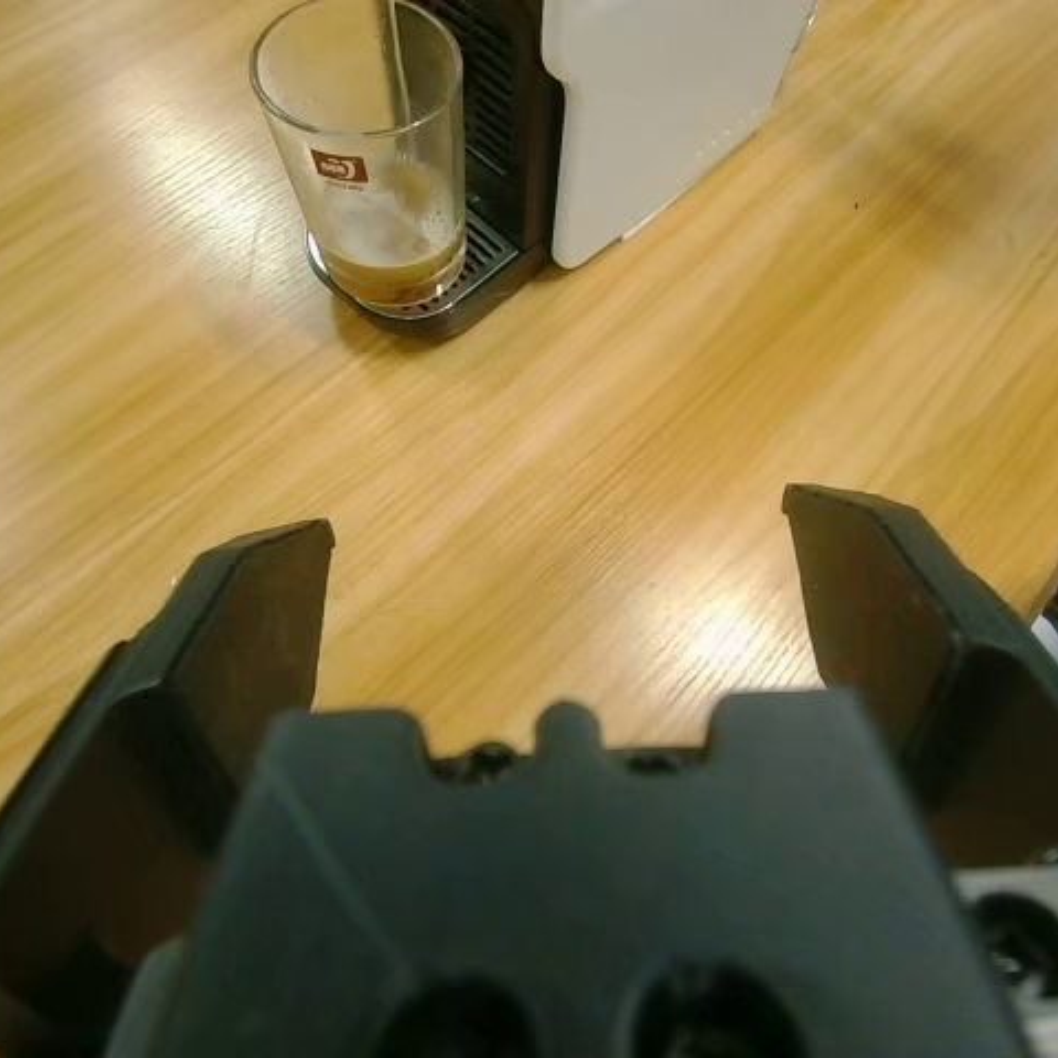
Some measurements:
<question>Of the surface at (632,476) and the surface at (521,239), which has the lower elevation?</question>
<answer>The surface at (632,476).</answer>
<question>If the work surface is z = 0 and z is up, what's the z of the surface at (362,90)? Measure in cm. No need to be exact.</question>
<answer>About 7 cm.</answer>
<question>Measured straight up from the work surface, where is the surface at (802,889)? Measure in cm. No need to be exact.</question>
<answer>About 22 cm.</answer>
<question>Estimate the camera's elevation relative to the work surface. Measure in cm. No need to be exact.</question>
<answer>About 27 cm.</answer>
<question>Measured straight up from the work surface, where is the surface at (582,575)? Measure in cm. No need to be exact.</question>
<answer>About 0 cm.</answer>
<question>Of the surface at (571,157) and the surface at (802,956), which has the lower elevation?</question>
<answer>The surface at (571,157).</answer>
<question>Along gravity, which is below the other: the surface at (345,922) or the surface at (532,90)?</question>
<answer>The surface at (532,90).</answer>
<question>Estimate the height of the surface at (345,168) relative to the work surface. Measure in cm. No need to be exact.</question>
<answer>About 9 cm.</answer>
